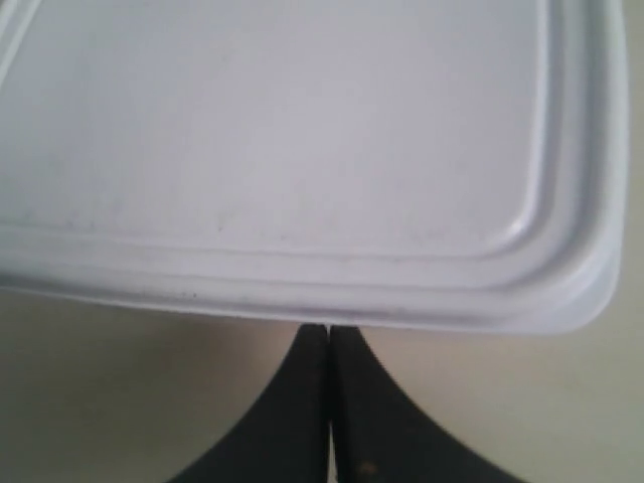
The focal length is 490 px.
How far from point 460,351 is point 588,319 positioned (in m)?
0.04

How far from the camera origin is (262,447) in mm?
69

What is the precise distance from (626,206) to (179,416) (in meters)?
0.17

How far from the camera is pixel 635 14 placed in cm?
19.0

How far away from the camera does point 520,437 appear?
147 mm

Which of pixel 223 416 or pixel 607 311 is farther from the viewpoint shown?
pixel 223 416

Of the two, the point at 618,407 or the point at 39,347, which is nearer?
the point at 618,407

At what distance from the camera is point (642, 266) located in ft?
0.51

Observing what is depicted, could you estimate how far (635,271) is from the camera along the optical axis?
15.6cm

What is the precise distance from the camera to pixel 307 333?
0.11 m

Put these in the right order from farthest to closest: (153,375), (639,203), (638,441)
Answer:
1. (153,375)
2. (639,203)
3. (638,441)

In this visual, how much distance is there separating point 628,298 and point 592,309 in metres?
0.01

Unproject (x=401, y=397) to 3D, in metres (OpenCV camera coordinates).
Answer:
(0.014, 0.029, 0.083)

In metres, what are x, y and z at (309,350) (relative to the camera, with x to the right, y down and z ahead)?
(-0.002, 0.026, 0.101)

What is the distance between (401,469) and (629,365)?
11.7cm

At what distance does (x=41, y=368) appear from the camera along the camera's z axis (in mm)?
203

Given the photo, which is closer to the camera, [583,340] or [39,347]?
[583,340]

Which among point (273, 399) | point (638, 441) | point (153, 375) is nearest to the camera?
point (273, 399)

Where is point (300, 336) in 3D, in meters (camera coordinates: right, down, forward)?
(-0.004, 0.025, 0.108)

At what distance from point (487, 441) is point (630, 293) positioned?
63 millimetres

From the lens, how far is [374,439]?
71 mm

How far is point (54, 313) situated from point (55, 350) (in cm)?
1.6

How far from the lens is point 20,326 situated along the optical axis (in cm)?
21.3
